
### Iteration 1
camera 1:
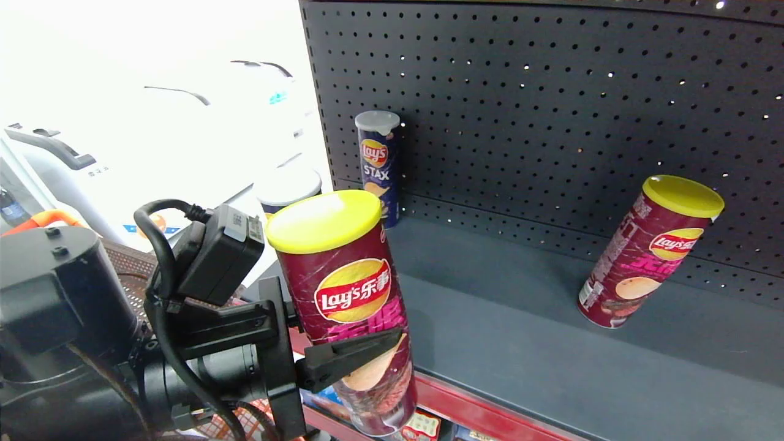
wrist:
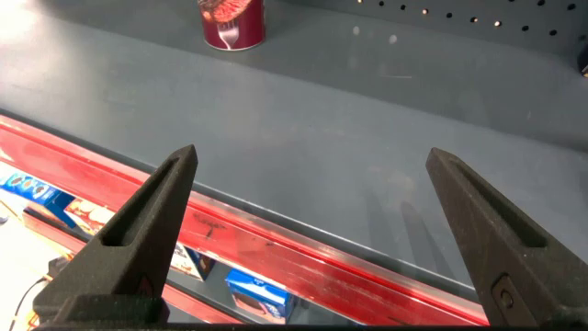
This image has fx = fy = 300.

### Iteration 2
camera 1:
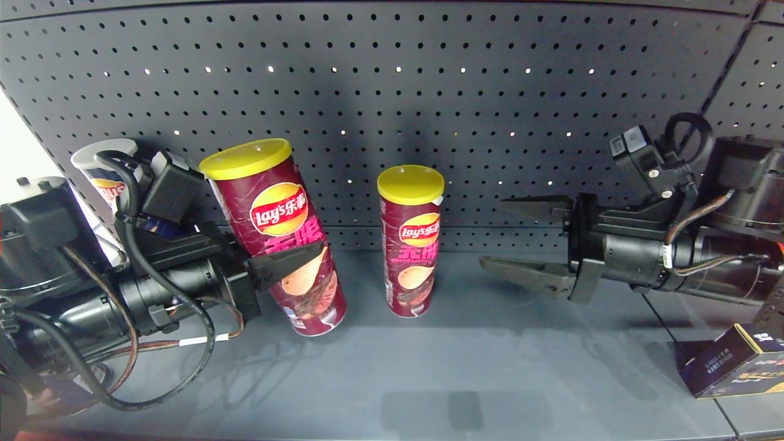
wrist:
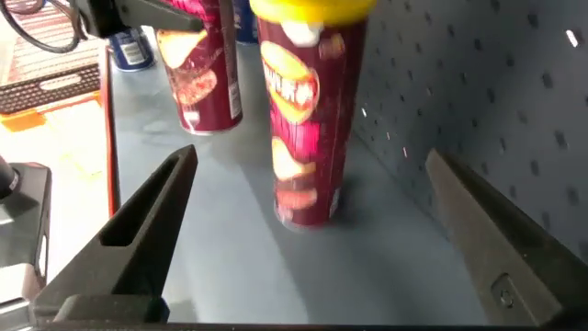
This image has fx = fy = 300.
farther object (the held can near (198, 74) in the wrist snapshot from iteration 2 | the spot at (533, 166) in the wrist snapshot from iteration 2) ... The held can near (198, 74) in the wrist snapshot from iteration 2.
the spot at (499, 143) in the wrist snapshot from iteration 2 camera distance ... 218 millimeters.
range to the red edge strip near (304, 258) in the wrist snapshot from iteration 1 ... 170 millimeters.
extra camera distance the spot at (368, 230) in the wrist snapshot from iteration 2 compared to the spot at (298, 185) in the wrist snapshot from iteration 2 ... 63 millimeters.
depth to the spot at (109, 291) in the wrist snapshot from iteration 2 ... 62 millimeters.
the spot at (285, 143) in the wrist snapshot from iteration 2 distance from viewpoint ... 232 millimeters.
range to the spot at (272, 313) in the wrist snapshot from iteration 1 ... 464 millimeters.
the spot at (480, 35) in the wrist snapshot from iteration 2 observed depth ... 202 millimeters.
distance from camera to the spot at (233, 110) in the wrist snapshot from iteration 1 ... 235 millimeters.
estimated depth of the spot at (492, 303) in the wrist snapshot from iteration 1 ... 82 millimeters.
